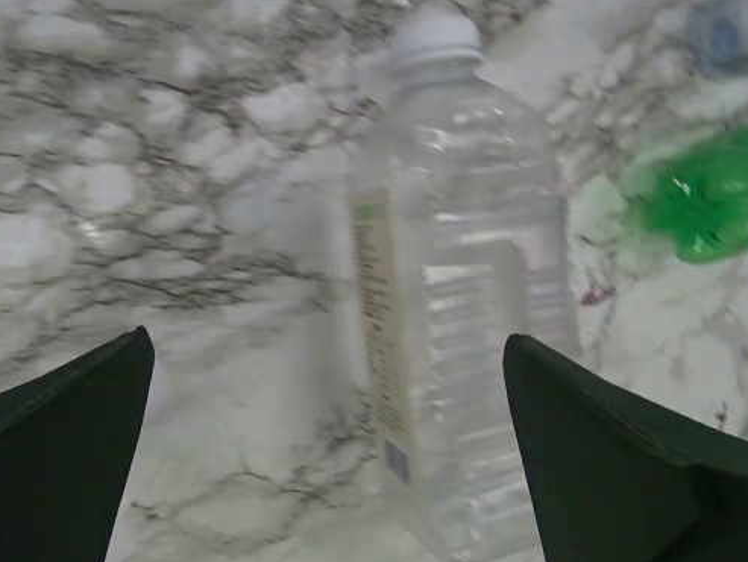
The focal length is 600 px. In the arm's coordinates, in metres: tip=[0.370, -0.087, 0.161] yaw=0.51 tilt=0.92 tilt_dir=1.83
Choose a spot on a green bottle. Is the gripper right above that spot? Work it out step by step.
Green bottle: pixel (724, 192)
Spot straight below the gripper: (245, 311)
Gap right in the image ≈ 0.230 m
Gap up in the image ≈ 0.058 m
Image right, in the arm's axes = (cos(yaw), sin(yaw)) = (cos(0.51), sin(0.51)) = (0.873, 0.488)
Image up, in the arm's axes = (-sin(yaw), cos(yaw)) = (-0.488, 0.873)
Move = gap right * image right + gap up * image up = 0.230 * (0.873, 0.488) + 0.058 * (-0.488, 0.873) = (0.172, 0.163) m
Target = tip + move = (0.370, -0.087) + (0.172, 0.163) = (0.542, 0.076) m
Distance to move = sqrt(0.172^2 + 0.163^2) = 0.237 m
Lined up (within 0.02 m)? 0.237 >= 0.02, so no
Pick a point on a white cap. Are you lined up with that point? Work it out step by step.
White cap: pixel (437, 35)
Spot straight below the gripper: (245, 311)
Gap right in the image ≈ 0.072 m
Gap up in the image ≈ 0.118 m
Image right, in the arm's axes = (cos(yaw), sin(yaw)) = (cos(0.51), sin(0.51)) = (0.873, 0.488)
Image up, in the arm's axes = (-sin(yaw), cos(yaw)) = (-0.488, 0.873)
Move = gap right * image right + gap up * image up = 0.072 * (0.873, 0.488) + 0.118 * (-0.488, 0.873) = (0.005, 0.138) m
Target = tip + move = (0.370, -0.087) + (0.005, 0.138) = (0.375, 0.051) m
Distance to move = sqrt(0.005^2 + 0.138^2) = 0.138 m
Lined up (within 0.02 m)? 0.138 >= 0.02, so no
